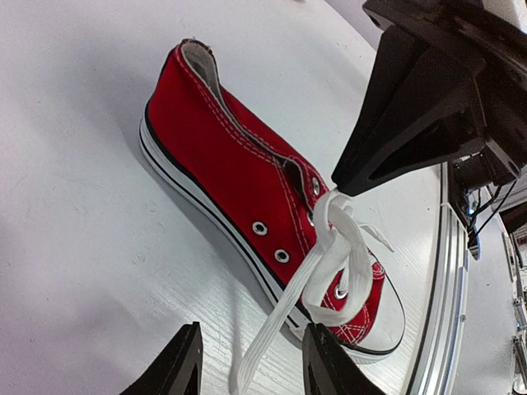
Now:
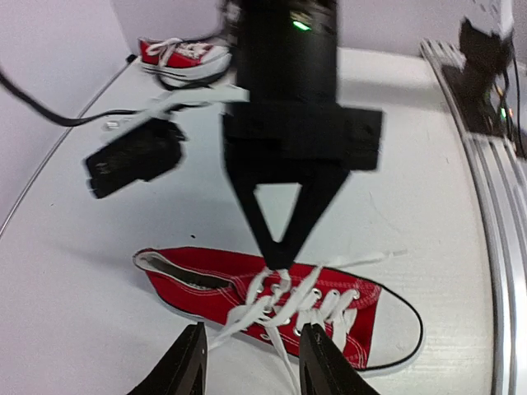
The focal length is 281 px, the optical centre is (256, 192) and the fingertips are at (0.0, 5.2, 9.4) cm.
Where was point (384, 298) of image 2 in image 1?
[386, 281]
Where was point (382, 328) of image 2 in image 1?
[383, 310]
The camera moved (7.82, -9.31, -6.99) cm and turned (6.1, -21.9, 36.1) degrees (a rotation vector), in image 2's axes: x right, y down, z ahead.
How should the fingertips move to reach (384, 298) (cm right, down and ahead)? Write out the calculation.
Match in image 1: (386, 281)
Lens distortion: large, but it has little effect on this depth
Corrected for the turn = (386, 281) rotated by (-6.1, 21.9, -36.1) degrees = (611, 177)
Parallax in x = 611 - 384 = 227 px
Pixels from centre = 611 - 256 = 355 px
Depth = (focal length · move right - pixels from centre · move ahead) / parallax = (281 · 7.82 - 355 · (-6.99)) / 227 = (2197.42 - (-2481.45)) / 227 = 4678.87 / 227 = 20.6 cm
Right of the camera ≈ 10.7 cm
Down from the camera ≈ 8.8 cm
Offset = (right, down, depth) - fingertips = (10.7, 8.8, 20.6) - (0.0, 5.2, 9.4) = (10.7, 3.6, 11.2) cm
Between the fingers? no
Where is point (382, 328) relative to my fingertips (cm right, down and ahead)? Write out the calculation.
Match in image 1: (383, 310)
Lens distortion: large, but it has little effect on this depth
Corrected for the turn = (383, 310) rotated by (-6.1, 21.9, -36.1) degrees = (640, 213)
Parallax in x = 640 - 382 = 258 px
Pixels from centre = 640 - 256 = 384 px
Depth = (focal length · move right - pixels from centre · move ahead) / parallax = (281 · 7.82 - 384 · (-6.99)) / 258 = (2197.42 - (-2684.16)) / 258 = 4881.58 / 258 = 18.9 cm
Right of the camera ≈ 9.9 cm
Down from the camera ≈ 10.8 cm
Offset = (right, down, depth) - fingertips = (9.9, 10.8, 18.9) - (0.0, 5.2, 9.4) = (9.9, 5.6, 9.5) cm
Between the fingers? no
